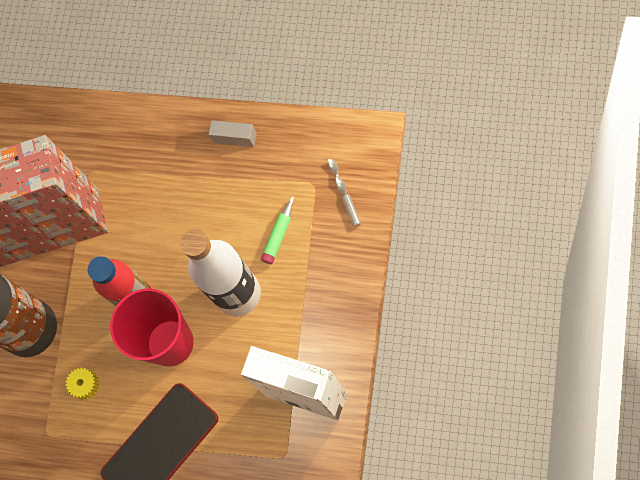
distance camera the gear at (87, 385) 1.47 meters or so.
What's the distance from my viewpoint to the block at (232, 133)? Depth: 1.53 meters.
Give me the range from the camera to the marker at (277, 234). I'd say 1.49 meters.
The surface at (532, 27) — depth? The camera is 2.44 meters from the surface at (532, 27).
